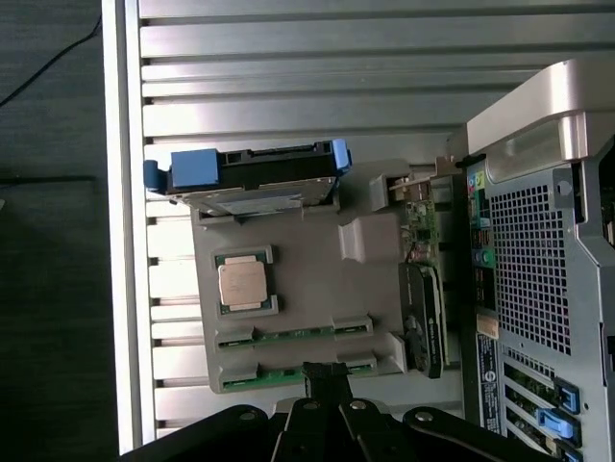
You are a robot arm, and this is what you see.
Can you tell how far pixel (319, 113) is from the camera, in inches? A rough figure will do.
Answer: 15 inches, roughly.
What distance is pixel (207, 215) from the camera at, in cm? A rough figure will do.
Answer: The camera is 33 centimetres from pixel (207, 215).
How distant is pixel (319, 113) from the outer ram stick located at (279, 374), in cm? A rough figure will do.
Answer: I'd say 26 centimetres.
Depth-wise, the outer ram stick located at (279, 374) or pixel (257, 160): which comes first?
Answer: Pixel (257, 160) is in front.
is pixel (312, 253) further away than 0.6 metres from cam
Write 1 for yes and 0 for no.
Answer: 0
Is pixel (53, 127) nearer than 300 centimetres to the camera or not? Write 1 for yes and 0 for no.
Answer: 1
